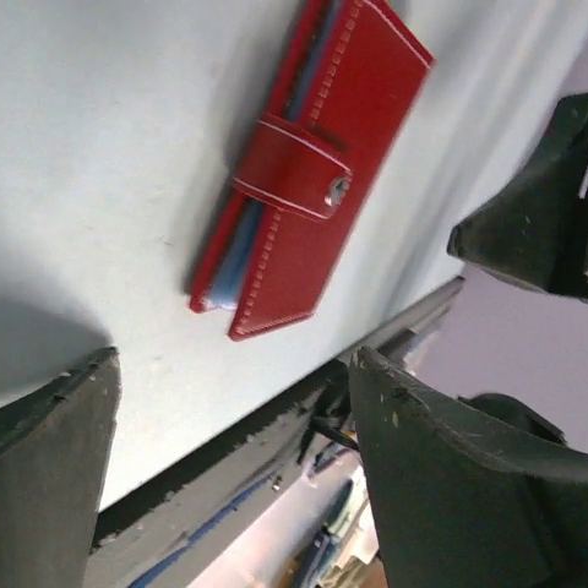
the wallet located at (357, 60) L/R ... right
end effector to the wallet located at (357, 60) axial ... 0.06 metres
